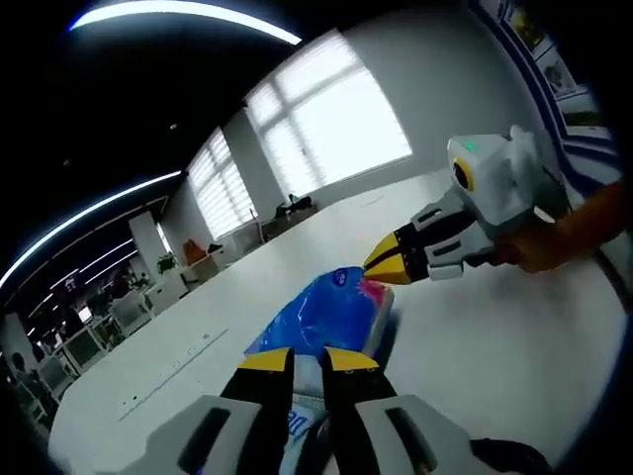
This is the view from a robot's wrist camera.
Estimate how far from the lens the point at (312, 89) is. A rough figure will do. around 1947 mm
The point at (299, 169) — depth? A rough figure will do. around 2499 mm
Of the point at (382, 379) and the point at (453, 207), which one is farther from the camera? the point at (453, 207)
